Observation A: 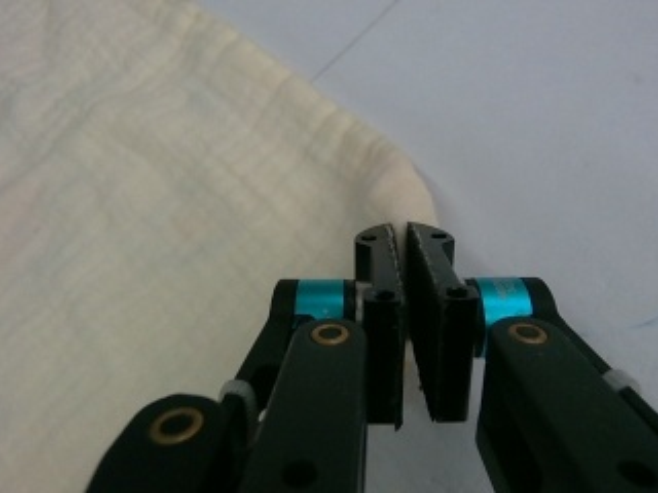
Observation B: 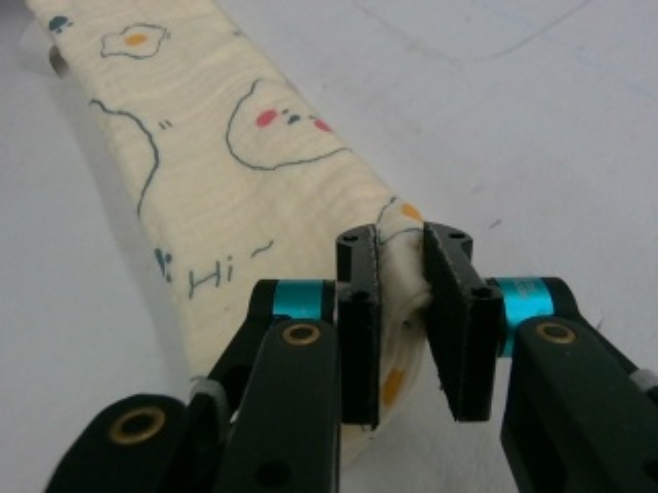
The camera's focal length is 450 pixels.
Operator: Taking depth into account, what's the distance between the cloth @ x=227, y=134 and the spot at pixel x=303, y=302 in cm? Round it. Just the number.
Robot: 10
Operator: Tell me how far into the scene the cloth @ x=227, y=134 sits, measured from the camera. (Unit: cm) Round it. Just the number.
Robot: 16
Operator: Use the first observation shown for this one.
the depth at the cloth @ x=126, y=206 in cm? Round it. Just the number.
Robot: 15
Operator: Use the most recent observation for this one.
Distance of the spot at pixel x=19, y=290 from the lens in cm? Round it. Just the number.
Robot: 18
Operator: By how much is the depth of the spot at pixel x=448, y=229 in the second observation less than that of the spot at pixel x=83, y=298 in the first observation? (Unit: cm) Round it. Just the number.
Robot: 5
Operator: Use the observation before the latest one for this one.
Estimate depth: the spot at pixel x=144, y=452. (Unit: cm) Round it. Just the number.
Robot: 5
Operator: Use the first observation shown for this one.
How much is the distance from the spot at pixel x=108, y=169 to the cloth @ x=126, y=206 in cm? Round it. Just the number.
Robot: 2
